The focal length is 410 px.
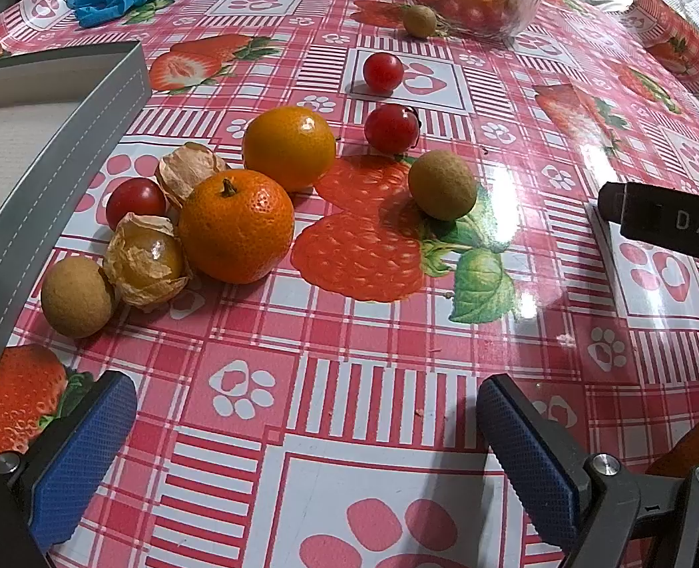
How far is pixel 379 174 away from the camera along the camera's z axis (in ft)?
0.559

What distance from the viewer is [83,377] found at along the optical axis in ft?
0.353

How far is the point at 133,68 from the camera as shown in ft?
0.537

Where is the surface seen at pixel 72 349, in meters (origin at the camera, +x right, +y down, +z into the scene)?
(-0.090, 0.023, 0.112)

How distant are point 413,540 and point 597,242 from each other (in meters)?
0.144

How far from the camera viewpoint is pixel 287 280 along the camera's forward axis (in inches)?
5.36

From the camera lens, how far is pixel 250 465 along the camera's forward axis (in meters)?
0.102

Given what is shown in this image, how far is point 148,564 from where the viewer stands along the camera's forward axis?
81 mm

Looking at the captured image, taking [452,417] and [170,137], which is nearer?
[452,417]

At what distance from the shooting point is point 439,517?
0.321 feet

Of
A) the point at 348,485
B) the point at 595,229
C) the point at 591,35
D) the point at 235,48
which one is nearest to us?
the point at 348,485

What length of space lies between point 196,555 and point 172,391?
0.049m

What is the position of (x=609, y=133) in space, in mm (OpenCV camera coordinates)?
(176, -95, 220)

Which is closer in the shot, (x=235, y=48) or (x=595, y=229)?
(x=595, y=229)

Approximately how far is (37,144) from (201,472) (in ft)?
0.609

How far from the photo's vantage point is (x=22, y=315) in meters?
0.115

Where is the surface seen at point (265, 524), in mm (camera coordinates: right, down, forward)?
(-20, 63, 93)

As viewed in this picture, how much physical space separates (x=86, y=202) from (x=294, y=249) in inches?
3.73

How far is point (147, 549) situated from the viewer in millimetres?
83

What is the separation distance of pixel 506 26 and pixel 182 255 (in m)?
0.310

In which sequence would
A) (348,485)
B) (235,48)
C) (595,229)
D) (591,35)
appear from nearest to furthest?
(348,485) → (595,229) → (235,48) → (591,35)

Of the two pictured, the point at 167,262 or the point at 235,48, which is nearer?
the point at 167,262

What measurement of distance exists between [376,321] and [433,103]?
0.462 ft
